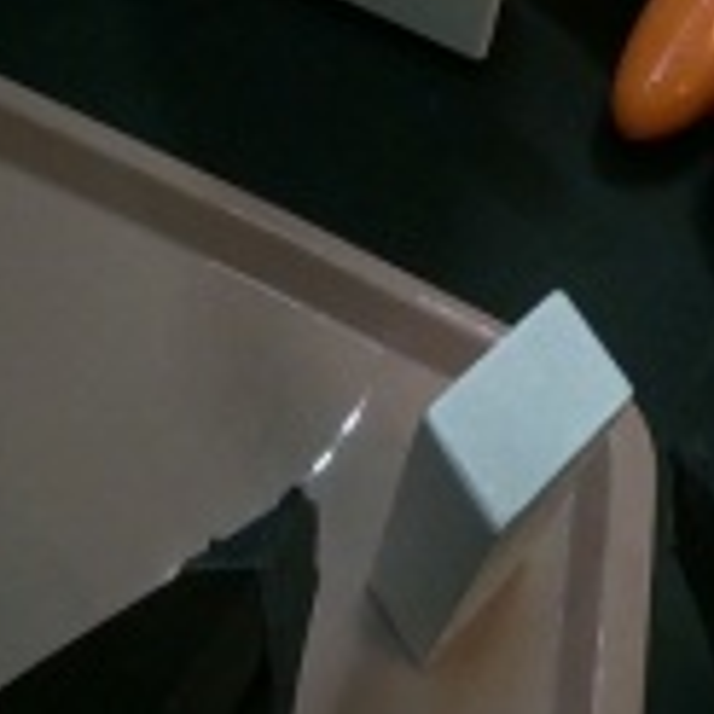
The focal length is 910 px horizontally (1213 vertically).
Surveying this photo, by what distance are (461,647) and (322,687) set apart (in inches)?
1.36

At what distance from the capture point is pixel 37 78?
27.2 cm

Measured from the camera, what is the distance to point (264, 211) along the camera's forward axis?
248 mm

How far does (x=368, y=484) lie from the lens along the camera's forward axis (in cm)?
23.4

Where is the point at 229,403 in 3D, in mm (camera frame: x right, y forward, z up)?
(-32, 238, -9)

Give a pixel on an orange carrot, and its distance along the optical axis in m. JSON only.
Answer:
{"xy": [699, 31], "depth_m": 0.269}

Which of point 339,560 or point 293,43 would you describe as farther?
point 293,43

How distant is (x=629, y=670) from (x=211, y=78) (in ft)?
0.57

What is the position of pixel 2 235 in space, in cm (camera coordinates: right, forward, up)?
(-9.1, 25.0, 2.4)

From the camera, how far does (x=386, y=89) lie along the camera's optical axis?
0.28 m

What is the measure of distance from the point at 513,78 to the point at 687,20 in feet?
0.18

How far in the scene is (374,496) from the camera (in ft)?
0.76

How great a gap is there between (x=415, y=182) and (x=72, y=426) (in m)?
0.11

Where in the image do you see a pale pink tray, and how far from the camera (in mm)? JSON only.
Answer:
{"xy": [84, 496], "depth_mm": 227}

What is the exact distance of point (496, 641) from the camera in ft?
0.73

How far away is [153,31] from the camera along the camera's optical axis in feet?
0.93

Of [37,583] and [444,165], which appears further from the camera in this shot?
[444,165]

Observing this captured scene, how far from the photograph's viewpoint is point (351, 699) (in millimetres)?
215

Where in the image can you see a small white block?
[507, 473]

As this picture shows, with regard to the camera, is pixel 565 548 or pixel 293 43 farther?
pixel 293 43
